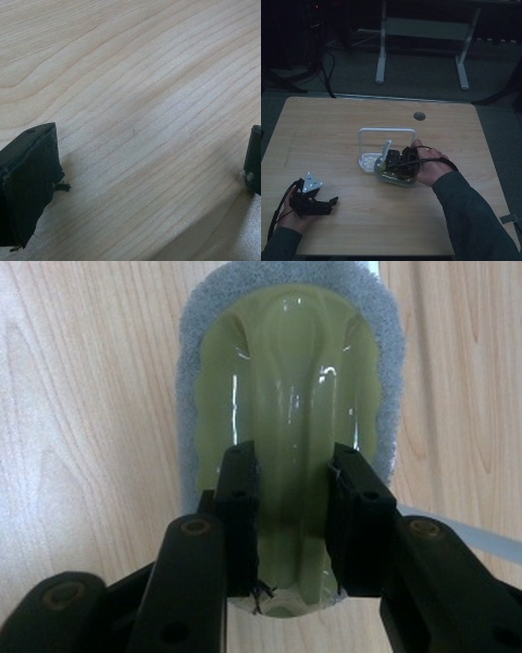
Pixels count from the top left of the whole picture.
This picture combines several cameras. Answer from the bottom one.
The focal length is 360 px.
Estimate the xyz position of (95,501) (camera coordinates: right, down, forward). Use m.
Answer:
(-0.085, 0.023, 0.179)

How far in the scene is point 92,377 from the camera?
17.3cm

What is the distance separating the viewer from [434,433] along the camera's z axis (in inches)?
9.94

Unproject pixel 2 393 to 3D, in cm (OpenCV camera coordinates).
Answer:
(-12.0, -2.9, 16.0)

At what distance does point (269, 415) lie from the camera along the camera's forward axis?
93 mm

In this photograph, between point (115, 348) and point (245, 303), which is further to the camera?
point (115, 348)

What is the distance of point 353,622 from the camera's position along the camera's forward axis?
0.813 ft

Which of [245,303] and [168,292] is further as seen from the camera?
[168,292]

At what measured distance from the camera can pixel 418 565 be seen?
0.061 meters

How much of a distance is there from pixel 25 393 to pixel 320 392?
14.5cm

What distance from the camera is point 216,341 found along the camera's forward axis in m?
0.100

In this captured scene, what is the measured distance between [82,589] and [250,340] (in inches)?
2.70

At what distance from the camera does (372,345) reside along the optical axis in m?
0.109

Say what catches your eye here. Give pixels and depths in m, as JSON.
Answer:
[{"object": "scrubbing brush", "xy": [289, 366], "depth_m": 0.093}]

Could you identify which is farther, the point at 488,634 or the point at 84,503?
the point at 84,503

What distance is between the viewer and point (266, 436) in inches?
3.71

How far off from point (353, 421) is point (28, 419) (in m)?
0.149

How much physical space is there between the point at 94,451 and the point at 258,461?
11.6 centimetres
